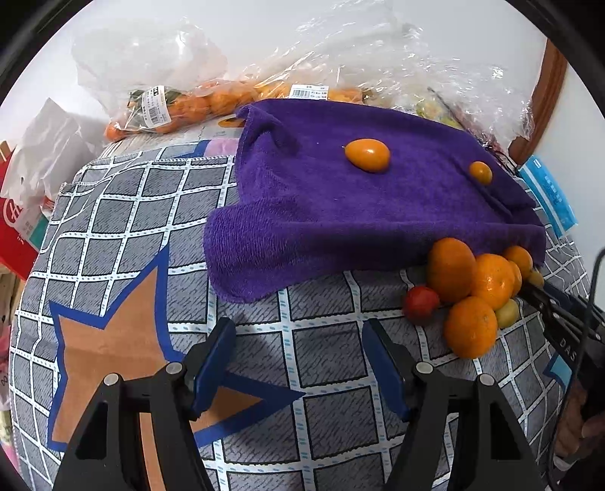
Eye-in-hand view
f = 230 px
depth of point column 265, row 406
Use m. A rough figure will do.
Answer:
0.10 m
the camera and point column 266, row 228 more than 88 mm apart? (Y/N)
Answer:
Y
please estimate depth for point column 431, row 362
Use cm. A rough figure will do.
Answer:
12 cm
